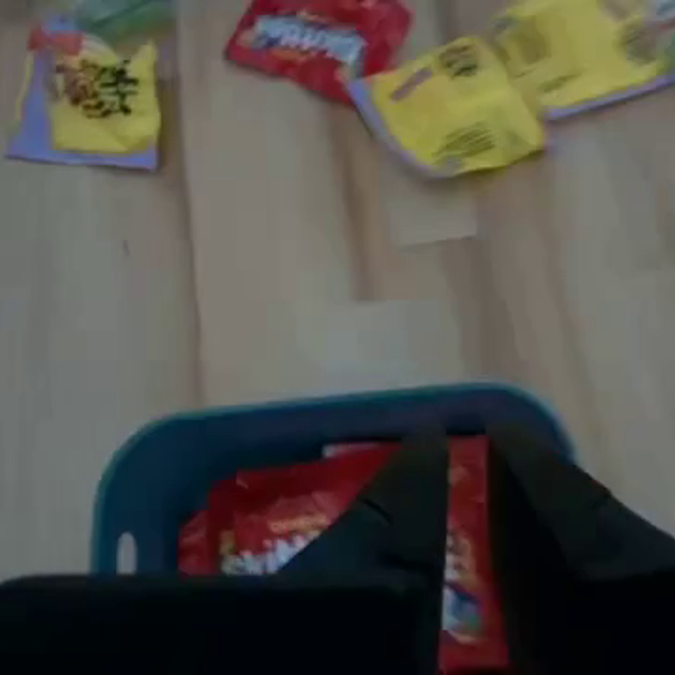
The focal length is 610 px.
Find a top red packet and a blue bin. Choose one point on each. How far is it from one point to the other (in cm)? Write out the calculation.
Top red packet: pixel (321, 44), depth ≈ 31.4 cm
Blue bin: pixel (192, 449), depth ≈ 21.2 cm
Difference across the image ≈ 19.4 cm
Depth difference = 31.4 - 21.2 = 10.2 cm
Total distance = √(difference across the image² + depth difference²) = √(19.4² + 10.2²) = 21.9 cm
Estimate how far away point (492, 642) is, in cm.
21.4
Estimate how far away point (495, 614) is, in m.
0.214
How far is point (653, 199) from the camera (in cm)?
29.8
